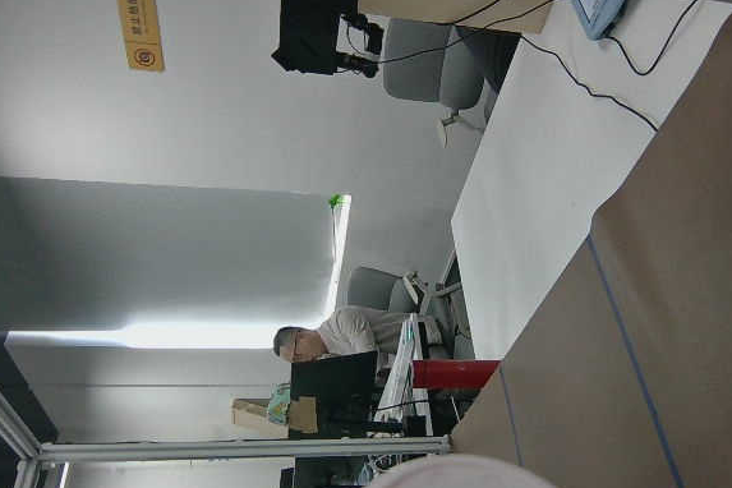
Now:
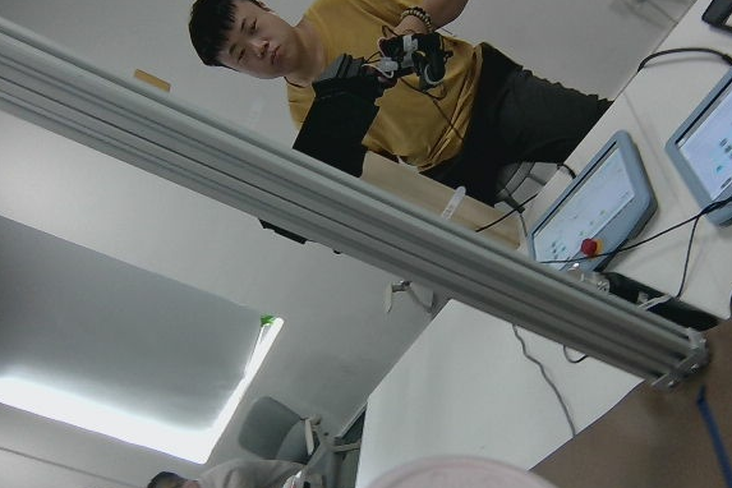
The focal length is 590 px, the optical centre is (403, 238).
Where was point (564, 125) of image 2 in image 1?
out of view
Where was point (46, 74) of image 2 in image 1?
out of view
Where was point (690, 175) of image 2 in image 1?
out of view
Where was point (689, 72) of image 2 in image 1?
out of view
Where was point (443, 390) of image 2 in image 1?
[519, 174]
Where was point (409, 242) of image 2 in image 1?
out of view
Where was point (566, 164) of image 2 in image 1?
out of view
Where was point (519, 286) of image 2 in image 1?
out of view
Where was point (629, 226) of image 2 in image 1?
out of view
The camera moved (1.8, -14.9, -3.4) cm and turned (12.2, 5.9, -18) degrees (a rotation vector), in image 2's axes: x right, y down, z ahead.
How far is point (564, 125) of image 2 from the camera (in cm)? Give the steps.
Match in image 1: out of view, so can't triangulate
Estimated depth ≈ 139.9 cm
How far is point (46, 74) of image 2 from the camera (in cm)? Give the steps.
Match in image 1: out of view, so can't triangulate
Estimated depth ≈ 43.1 cm
